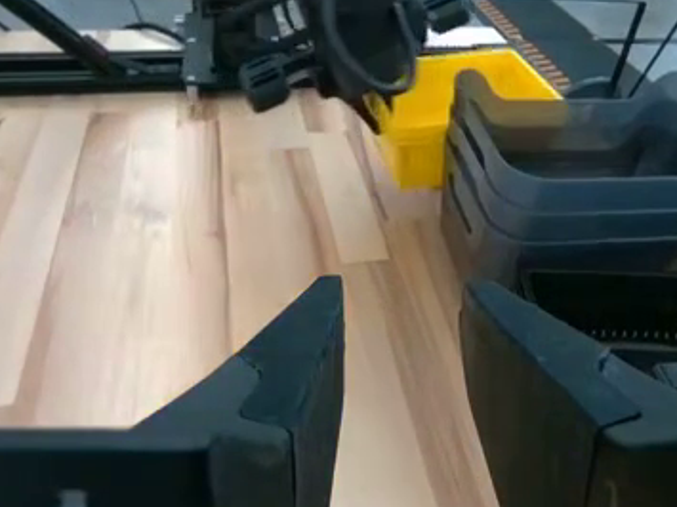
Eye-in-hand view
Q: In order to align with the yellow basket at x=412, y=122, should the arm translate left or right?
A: right
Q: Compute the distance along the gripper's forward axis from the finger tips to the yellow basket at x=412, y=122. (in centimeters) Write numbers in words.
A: forty-one centimetres
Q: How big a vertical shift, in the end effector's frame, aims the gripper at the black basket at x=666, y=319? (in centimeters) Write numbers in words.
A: sixteen centimetres down
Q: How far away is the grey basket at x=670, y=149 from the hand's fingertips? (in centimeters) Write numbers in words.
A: forty-five centimetres
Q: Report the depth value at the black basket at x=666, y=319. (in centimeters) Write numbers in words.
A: thirty-nine centimetres
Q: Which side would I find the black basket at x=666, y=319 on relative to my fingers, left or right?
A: right
